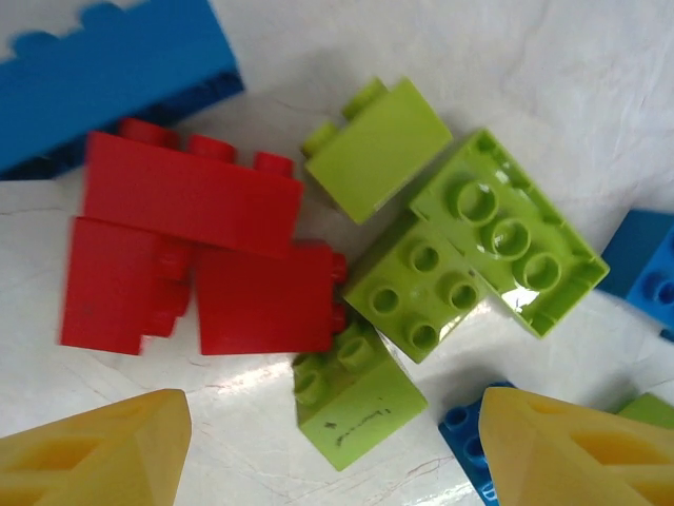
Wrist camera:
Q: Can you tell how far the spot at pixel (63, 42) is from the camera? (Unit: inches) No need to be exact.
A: 3 inches.
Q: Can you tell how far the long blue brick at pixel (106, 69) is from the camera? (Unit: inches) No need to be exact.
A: 3 inches.
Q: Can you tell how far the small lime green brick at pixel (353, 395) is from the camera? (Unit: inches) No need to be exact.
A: 4 inches.
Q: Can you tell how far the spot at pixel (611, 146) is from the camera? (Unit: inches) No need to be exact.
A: 5 inches.
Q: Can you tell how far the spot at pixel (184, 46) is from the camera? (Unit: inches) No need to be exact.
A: 3 inches.
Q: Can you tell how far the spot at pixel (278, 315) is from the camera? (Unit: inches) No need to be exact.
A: 5 inches.
